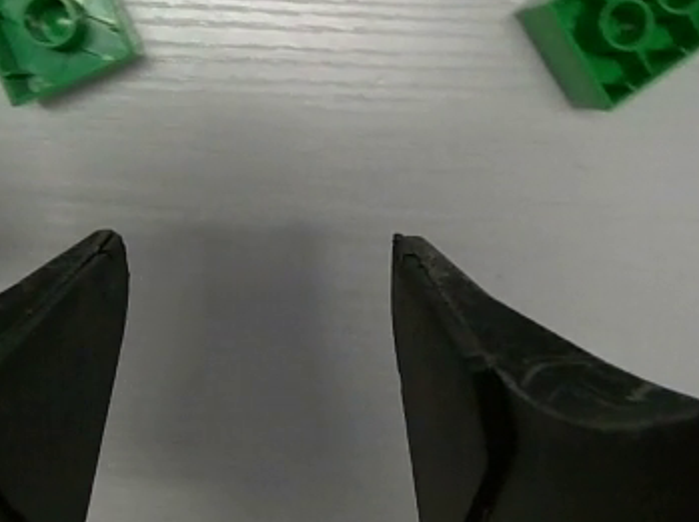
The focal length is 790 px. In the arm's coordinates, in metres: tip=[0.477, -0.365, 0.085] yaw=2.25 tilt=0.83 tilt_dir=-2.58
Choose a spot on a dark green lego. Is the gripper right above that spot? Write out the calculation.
Dark green lego: pixel (49, 15)
Spot straight below the gripper: (238, 210)
Offset right in the image ≈ -0.047 m
Offset up in the image ≈ 0.050 m
Image right, in the arm's axes = (cos(yaw), sin(yaw)) = (cos(2.25), sin(2.25)) = (-0.628, 0.778)
Image up, in the arm's axes = (-sin(yaw), cos(yaw)) = (-0.778, -0.628)
Move = offset right · image right + offset up · image up = -0.047 · (-0.628, 0.778) + 0.050 · (-0.778, -0.628) = (-0.009, -0.068) m
New position = tip + move = (0.477, -0.365) + (-0.009, -0.068) = (0.468, -0.433) m
Length of the move = √((-0.009)² + (-0.068)²) = 0.069 m
Lined up (within 0.02 m)? 0.069 ≥ 0.02, so no
